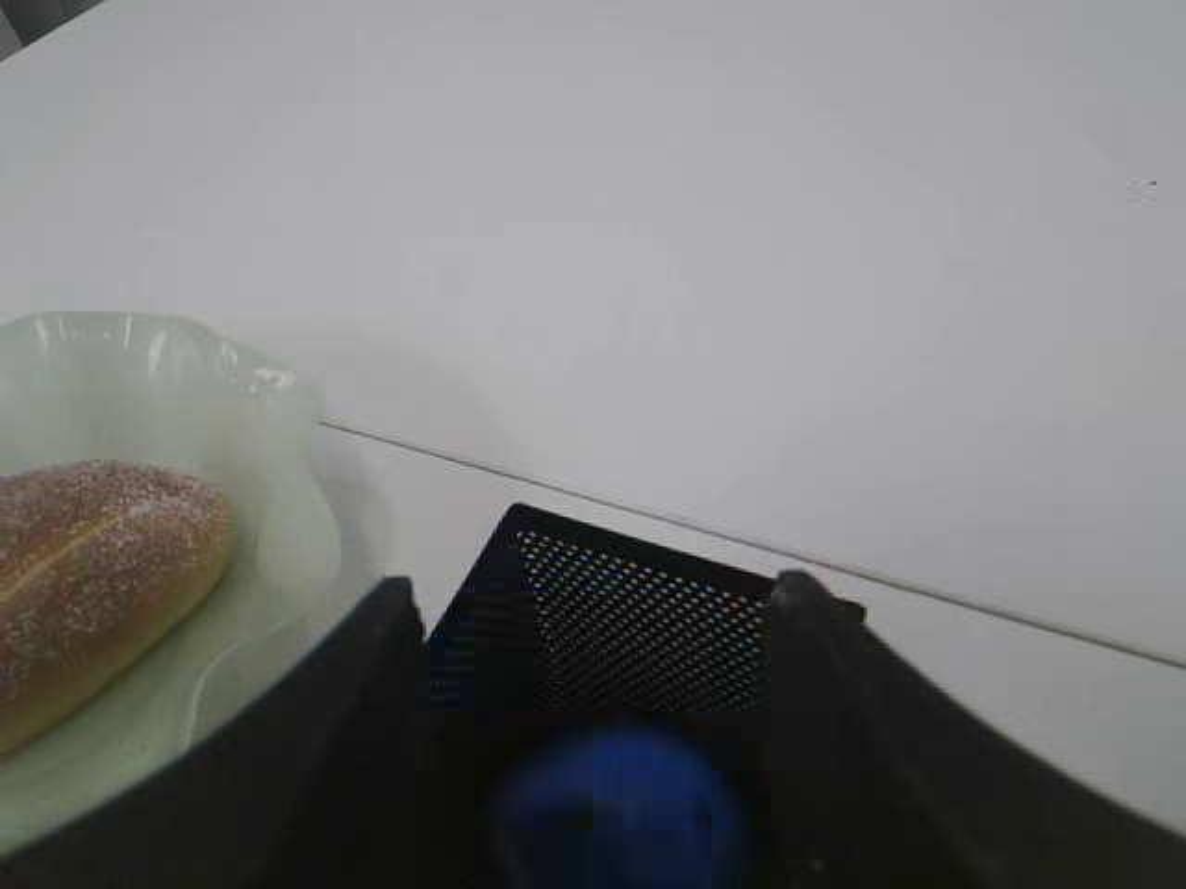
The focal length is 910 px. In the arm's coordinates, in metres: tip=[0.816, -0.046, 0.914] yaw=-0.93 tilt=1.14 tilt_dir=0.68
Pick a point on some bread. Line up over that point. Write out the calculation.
Bread: at (113, 547)
Going straight down, the gripper lands at: (632, 886)
Offset right in the image ≈ -0.140 m
Offset up in the image ≈ 0.083 m
Image right, in the arm's axes = (cos(yaw), sin(yaw)) = (cos(-0.93), sin(-0.93)) = (0.598, -0.802)
Image up, in the arm's axes = (-sin(yaw), cos(yaw)) = (0.802, 0.598)
Move = offset right × image right + offset up × image up = -0.140 × (0.598, -0.802) + 0.083 × (0.802, 0.598) = (-0.017, 0.162) m
New position = tip + move = (0.816, -0.046) + (-0.017, 0.162) = (0.799, 0.116) m
Length of the move = √((-0.017)² + 0.162²) = 0.163 m
Lined up before the move (within 0.02 m)? 0.163 ≥ 0.02, so no
